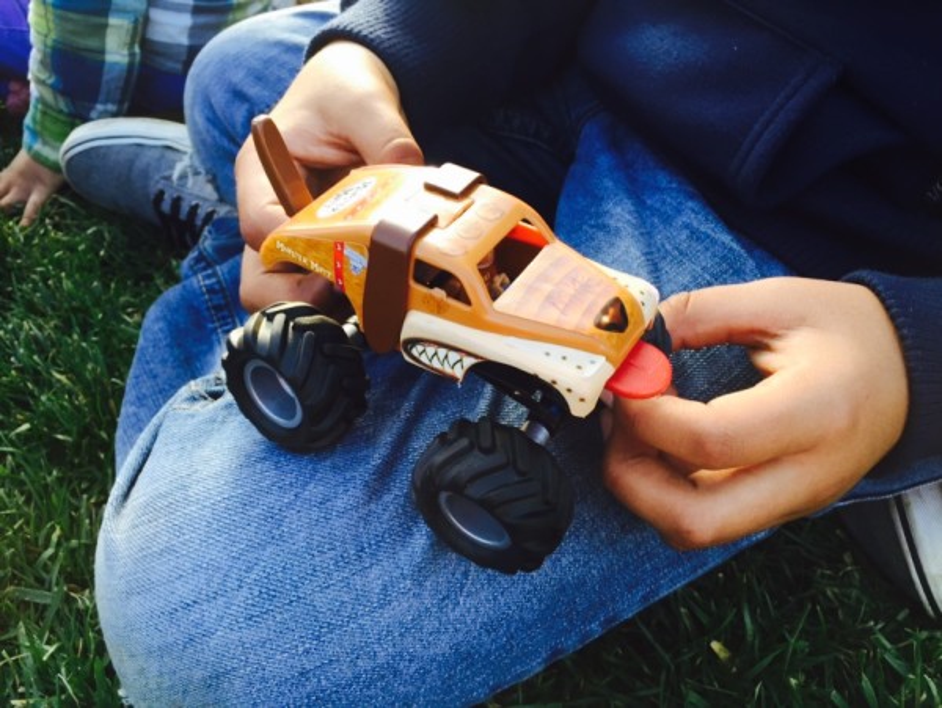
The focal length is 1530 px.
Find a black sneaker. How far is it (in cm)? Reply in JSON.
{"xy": [143, 175], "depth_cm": 92.4}
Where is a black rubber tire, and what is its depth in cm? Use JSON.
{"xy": [493, 495], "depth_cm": 53.3}
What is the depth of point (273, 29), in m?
0.857
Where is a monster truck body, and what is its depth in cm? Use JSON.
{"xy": [446, 275], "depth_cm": 54.9}
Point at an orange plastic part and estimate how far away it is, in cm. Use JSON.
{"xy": [641, 374], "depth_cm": 52.3}
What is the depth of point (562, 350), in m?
0.516
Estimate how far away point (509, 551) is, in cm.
55.6
